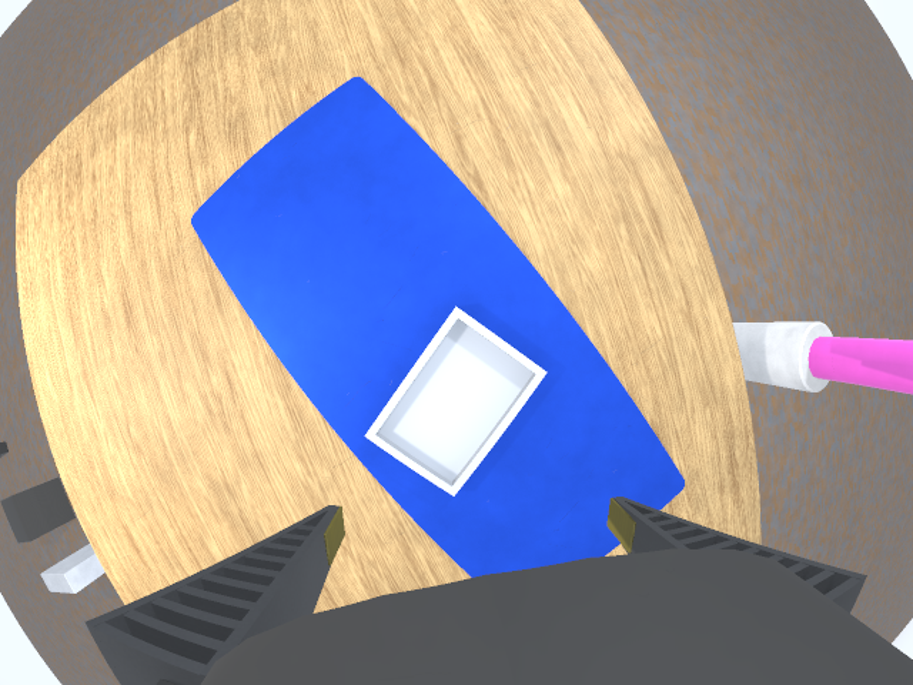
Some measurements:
Lining up with point x=218, y=180 — what's the left/right and up/down move for the gripper?
(a) left 10.3 in, up 8.7 in (b) right 10.3 in, down 8.7 in (c) left 10.3 in, down 8.7 in (d) right 10.3 in, up 8.7 in
a
What lateral and vertical jog brings the TCP onto the line toward point x=381, y=113?
(a) left 3.0 in, up 10.9 in (b) left 3.0 in, down 10.9 in (c) right 3.0 in, down 10.9 in (d) right 3.0 in, up 10.9 in
a
how much sideways and how much vertical for the gripper to target point x=331, y=572
(a) right 5.4 in, up 8.4 in (b) left 5.4 in, up 8.4 in (c) left 5.4 in, down 8.4 in (d) right 5.4 in, down 8.4 in
c
Robot self-check: advance 5 in in gripper direction; still short of the tray near x=455, y=403?
(a) Yes (b) No
a
How much approach distance remains between the fingertips and point x=218, y=180?
(a) 5.0 in (b) 44.8 in (c) 10.3 in (d) 21.5 in
c
